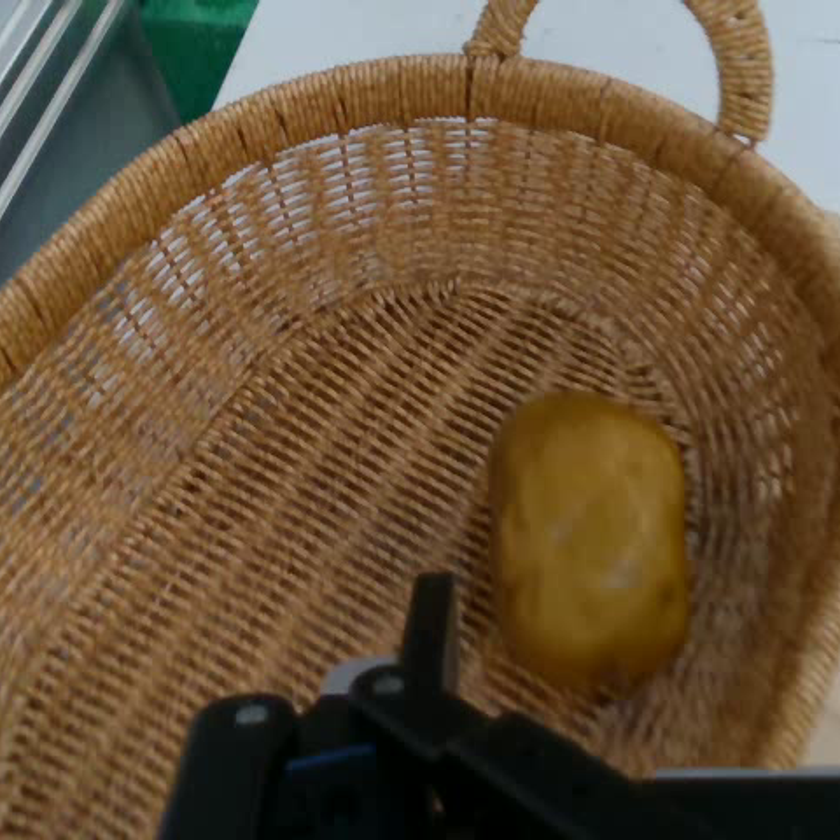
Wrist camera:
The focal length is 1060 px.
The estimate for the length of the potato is 9.4 cm.
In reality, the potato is 5.5 cm wide.
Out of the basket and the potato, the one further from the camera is the basket.
